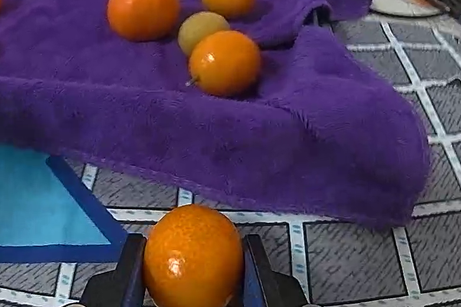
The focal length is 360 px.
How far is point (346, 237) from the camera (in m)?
0.125
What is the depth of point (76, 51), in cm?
20.7
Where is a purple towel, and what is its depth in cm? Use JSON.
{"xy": [325, 141], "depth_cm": 11.6}
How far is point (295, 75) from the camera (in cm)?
13.9
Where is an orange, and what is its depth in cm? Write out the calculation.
Position in the image: (194, 247)
Edge pixels: (145, 248), (240, 276)
Span in the image = √((240 - 145)² + (276 - 248)²) = 99 px
True span ≈ 2.9 cm
Depth = focal length · true span / span in the image = 360 · 2.9 / 99 = 10.5 cm
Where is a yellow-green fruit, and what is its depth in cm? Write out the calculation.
Position in the image: (197, 26)
Edge pixels: (178, 43), (221, 15)
Span in the image = √((221 - 178)² + (43 - 15)²) = 51 px
True span ≈ 2.7 cm
Depth = focal length · true span / span in the image = 360 · 2.7 / 51 = 19.1 cm
